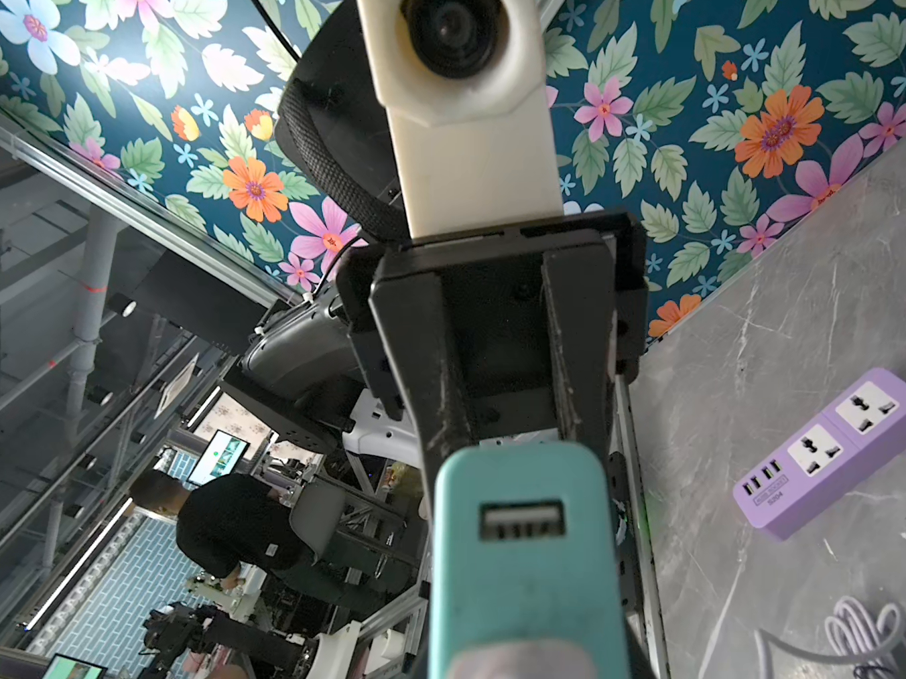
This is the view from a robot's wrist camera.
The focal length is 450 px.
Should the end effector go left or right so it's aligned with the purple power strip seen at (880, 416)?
right
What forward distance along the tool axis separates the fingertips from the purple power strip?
~9.6 in
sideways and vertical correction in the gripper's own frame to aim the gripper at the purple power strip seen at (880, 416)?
right 11.0 in, then down 3.8 in
